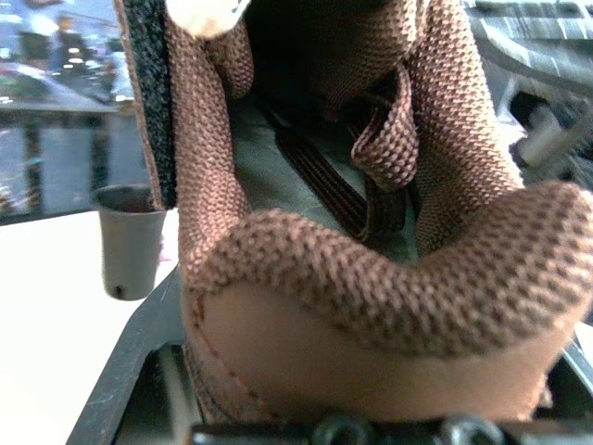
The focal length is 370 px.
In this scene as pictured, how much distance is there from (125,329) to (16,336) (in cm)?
36.1

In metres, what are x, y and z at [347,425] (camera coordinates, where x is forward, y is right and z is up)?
(0.051, 0.007, -0.028)

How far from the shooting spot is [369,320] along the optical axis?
0.155 feet

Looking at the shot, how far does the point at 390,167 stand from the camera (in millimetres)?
62

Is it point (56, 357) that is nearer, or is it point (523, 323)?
point (523, 323)

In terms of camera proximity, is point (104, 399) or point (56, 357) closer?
point (104, 399)

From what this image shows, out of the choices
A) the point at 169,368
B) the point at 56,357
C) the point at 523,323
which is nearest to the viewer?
the point at 523,323

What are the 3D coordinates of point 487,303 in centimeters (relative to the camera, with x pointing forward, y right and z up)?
(4.5, 2.3, -1.0)

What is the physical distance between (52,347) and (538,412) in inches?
15.40

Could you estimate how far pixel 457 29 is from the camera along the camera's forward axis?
55 mm

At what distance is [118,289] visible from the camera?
1.316ft

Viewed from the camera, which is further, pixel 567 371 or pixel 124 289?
pixel 124 289

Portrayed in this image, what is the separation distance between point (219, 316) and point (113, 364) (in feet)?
0.077

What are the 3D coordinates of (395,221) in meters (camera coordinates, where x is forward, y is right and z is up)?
(0.076, 0.020, 0.001)

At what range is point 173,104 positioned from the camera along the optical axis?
2.30 inches

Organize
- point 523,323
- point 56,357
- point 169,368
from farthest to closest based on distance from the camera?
point 56,357
point 169,368
point 523,323

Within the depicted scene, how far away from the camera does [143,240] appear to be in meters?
0.362

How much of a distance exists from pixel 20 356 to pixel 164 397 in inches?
13.58

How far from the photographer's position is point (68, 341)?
0.344 meters

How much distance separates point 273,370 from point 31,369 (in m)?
0.353

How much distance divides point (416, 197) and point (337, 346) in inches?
1.36

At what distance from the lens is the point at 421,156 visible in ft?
0.204

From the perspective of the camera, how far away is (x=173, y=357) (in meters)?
0.064
